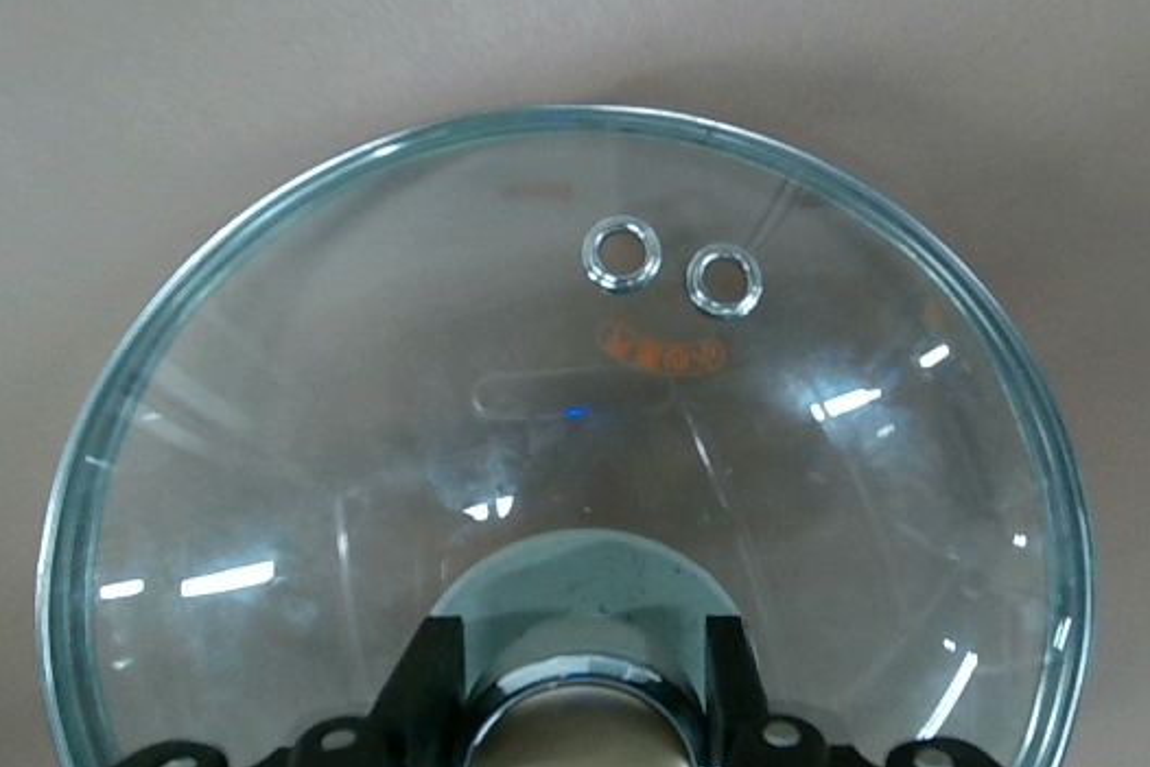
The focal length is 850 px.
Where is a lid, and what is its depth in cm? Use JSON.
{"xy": [499, 331], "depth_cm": 20.5}
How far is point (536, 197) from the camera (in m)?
0.196
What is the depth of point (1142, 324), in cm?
24.3
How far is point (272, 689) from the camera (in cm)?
20.9
